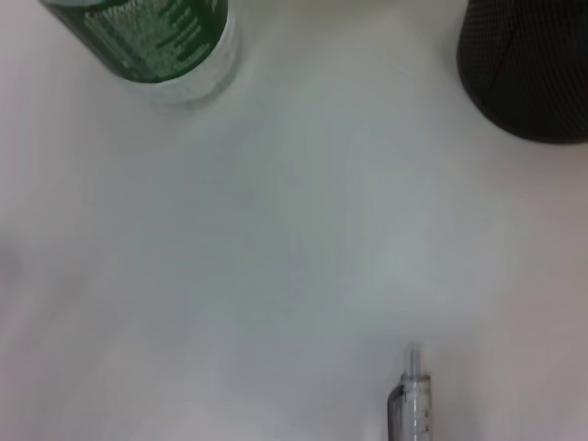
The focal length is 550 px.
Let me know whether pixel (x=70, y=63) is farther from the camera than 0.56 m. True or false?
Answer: false
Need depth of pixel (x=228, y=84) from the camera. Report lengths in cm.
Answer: ~25.1 cm
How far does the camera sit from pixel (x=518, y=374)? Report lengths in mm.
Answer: ~210 mm
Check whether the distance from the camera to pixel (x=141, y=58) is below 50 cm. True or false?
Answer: true
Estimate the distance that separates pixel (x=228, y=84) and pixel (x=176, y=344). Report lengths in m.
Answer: ~0.115 m
